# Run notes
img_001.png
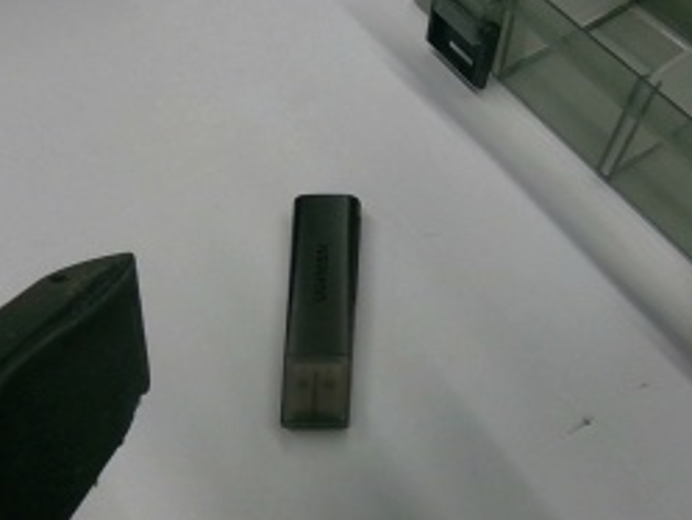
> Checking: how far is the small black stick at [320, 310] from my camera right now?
151 millimeters
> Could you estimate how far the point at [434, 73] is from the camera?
197 millimeters
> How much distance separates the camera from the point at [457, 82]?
194 millimeters
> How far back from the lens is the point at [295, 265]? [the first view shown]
158 millimeters
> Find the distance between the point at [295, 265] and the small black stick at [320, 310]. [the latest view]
15 millimeters
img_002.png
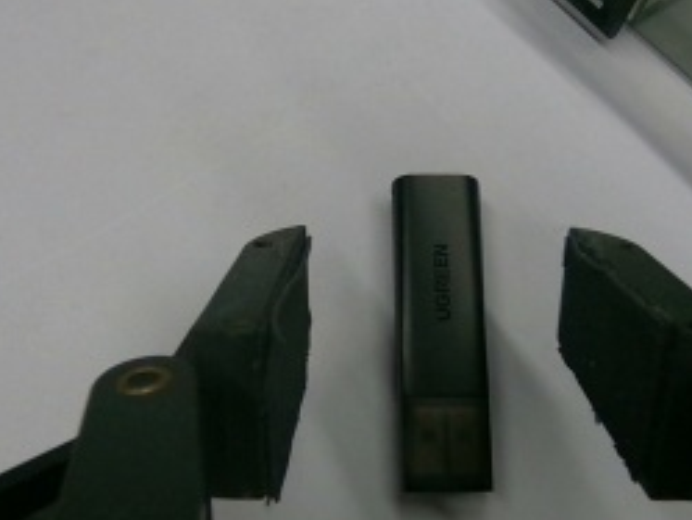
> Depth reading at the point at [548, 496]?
109 millimeters
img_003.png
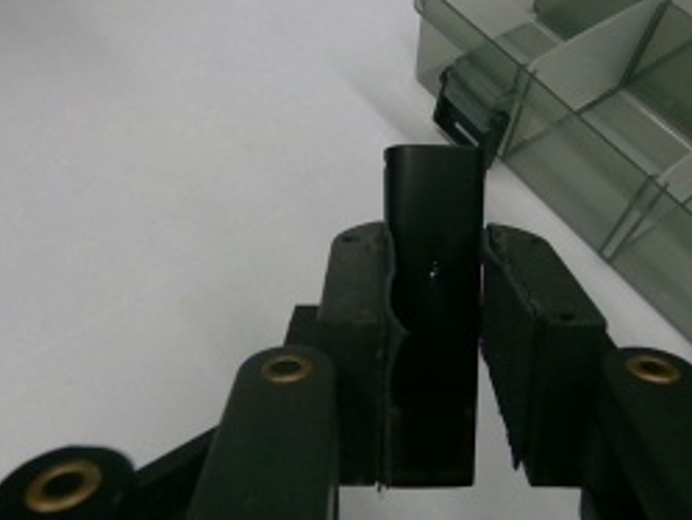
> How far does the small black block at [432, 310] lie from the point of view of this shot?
90 millimeters
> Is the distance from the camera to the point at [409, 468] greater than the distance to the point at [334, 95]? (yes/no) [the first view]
No
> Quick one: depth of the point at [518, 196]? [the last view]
196 millimeters
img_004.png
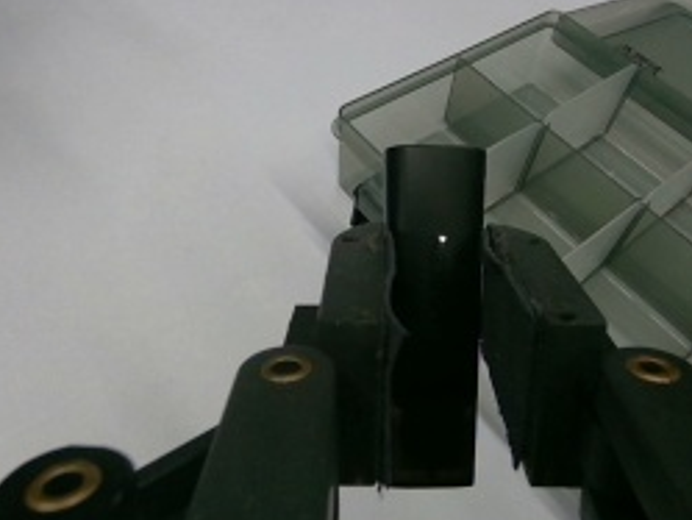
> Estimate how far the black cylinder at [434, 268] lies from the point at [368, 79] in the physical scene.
229 millimeters
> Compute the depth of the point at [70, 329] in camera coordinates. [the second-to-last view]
173 millimeters
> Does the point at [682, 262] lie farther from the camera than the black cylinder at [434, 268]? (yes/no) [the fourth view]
Yes
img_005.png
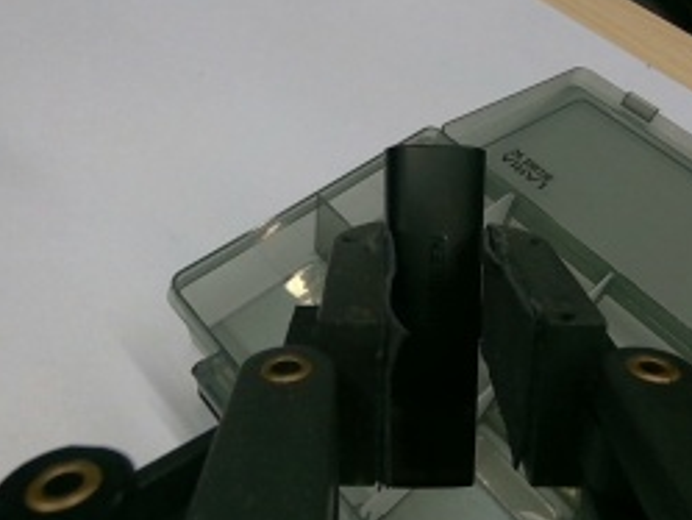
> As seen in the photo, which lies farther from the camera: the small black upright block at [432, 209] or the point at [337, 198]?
The point at [337, 198]
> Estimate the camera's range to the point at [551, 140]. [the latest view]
299 millimeters
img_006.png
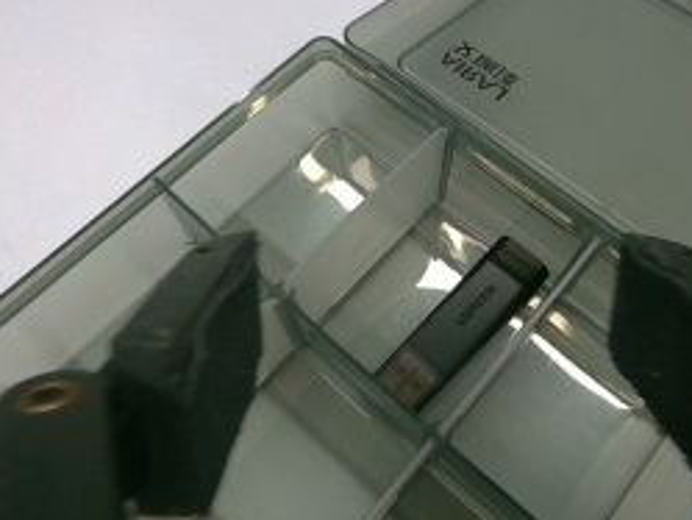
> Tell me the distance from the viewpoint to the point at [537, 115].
200 millimeters
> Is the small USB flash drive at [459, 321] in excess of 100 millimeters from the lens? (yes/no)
Yes
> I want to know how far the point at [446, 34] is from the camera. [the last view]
204 millimeters
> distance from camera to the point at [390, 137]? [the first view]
186 millimeters
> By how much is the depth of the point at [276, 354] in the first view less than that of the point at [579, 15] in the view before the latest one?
252 millimeters
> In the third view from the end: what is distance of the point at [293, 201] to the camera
253 millimeters
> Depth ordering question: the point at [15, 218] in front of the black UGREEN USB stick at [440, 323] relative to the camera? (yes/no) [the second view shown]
No
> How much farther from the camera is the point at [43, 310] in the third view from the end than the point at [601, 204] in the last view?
30 millimeters
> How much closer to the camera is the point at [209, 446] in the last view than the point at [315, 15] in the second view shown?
82 millimeters
